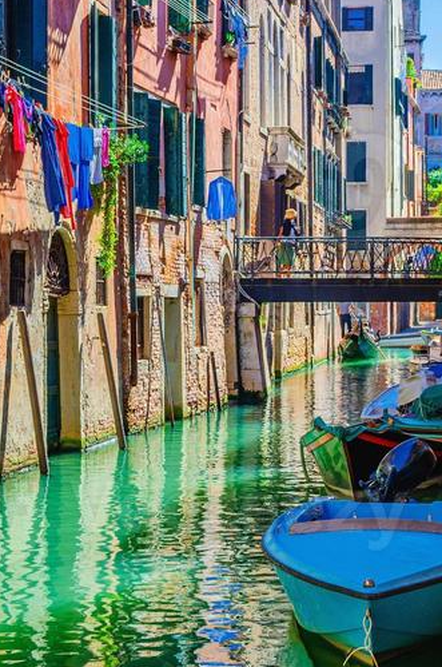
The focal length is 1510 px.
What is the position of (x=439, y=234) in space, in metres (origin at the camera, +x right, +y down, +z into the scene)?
(7.04, -3.17, 48.43)

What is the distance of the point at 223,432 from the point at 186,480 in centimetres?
542

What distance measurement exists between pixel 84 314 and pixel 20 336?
2275mm

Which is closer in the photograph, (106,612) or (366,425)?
(106,612)

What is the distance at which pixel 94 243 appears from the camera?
1789 centimetres

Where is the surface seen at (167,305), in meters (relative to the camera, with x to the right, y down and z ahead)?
(-0.78, -0.41, 22.17)

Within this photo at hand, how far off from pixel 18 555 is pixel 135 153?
8.19m

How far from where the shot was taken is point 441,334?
40.0m

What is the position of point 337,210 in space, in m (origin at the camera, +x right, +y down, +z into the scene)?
(3.58, -3.77, 46.35)

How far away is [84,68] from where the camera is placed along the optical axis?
17.6m

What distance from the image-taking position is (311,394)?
28.2m

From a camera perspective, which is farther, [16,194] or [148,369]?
[148,369]

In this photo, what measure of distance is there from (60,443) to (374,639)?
32.3ft

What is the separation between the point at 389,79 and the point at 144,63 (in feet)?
119

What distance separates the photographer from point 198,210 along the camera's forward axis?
23583 millimetres

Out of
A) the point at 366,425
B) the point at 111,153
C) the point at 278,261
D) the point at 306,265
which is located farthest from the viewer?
the point at 306,265

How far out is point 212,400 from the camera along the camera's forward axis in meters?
24.5

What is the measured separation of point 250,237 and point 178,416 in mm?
5941

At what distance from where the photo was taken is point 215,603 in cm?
964

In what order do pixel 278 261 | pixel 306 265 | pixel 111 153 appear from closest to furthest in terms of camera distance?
1. pixel 111 153
2. pixel 278 261
3. pixel 306 265

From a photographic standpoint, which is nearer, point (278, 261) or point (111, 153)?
point (111, 153)

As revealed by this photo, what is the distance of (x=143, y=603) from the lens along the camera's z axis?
9.60m

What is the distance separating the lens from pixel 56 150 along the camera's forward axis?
15572 mm
